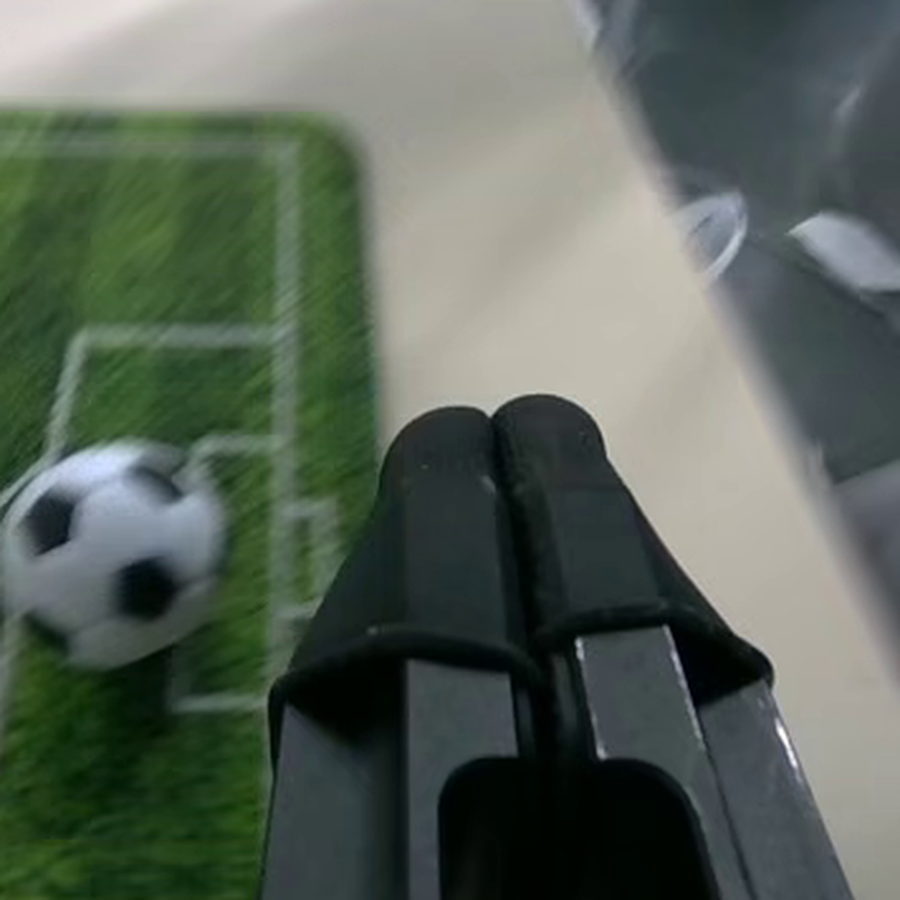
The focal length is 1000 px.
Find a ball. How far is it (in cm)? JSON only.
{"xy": [109, 549], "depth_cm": 10.2}
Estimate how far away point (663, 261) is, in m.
0.161
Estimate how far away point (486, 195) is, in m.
0.172
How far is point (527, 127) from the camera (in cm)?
18.8
